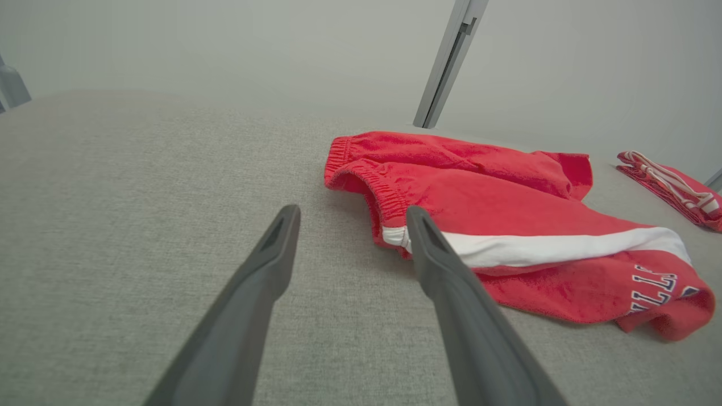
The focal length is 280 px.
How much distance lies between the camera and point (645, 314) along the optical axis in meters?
0.188

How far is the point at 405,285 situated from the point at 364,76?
0.583 meters

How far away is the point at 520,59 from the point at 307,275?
0.741 m

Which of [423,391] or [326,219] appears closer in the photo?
[423,391]

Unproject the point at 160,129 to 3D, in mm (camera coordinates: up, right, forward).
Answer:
(79, -216, 293)

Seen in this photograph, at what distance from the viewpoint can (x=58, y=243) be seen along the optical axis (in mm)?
173

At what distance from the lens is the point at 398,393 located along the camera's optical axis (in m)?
0.153

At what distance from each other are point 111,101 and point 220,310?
42.3 cm

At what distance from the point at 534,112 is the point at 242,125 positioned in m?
0.758

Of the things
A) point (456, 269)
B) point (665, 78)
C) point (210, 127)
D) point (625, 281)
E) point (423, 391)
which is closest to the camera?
point (456, 269)

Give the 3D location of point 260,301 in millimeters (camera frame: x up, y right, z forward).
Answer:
(-25, -25, 70)

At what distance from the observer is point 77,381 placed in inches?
4.95

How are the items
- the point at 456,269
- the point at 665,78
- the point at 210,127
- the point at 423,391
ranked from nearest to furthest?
the point at 456,269, the point at 423,391, the point at 210,127, the point at 665,78

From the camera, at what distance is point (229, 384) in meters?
0.054

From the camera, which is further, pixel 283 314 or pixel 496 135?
pixel 496 135

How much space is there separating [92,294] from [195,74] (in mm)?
639

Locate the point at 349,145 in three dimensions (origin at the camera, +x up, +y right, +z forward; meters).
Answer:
(0.051, -0.010, 0.243)

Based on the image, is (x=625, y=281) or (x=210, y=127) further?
(x=210, y=127)

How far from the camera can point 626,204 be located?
36.0cm

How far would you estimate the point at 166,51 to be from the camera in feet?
1.961

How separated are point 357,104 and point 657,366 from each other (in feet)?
2.194

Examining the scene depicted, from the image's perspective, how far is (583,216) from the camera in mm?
222

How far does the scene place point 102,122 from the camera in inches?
11.39
